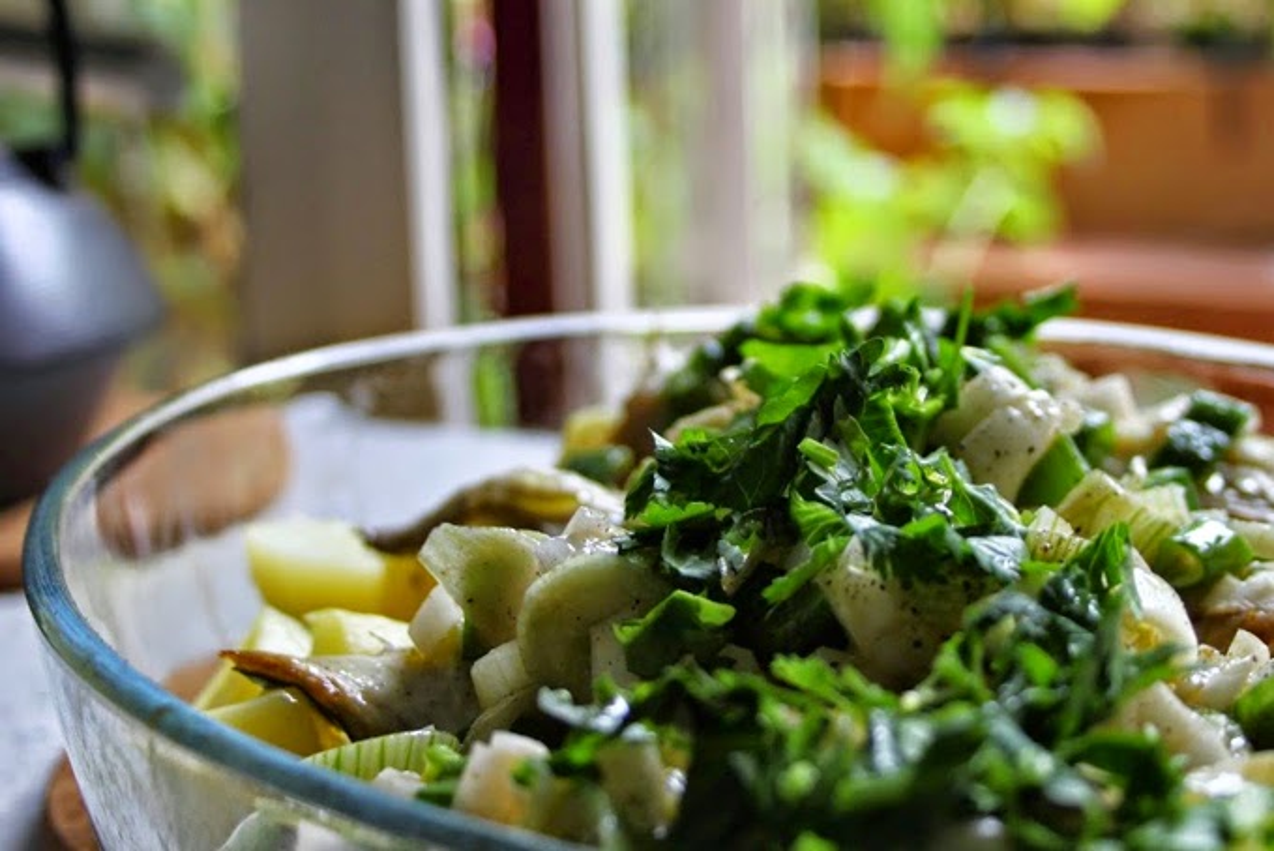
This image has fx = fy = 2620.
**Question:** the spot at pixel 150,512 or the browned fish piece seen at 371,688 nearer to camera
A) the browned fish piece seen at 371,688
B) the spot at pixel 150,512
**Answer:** A

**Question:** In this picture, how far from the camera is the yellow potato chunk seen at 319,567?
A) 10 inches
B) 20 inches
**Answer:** B

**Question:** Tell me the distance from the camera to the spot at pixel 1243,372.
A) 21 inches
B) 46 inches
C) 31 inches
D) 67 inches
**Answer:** A

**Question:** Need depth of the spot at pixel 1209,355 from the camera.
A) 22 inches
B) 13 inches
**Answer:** A

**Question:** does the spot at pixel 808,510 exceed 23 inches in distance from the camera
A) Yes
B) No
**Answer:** B

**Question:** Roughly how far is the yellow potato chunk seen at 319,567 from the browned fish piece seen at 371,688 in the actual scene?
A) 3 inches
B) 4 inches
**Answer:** B

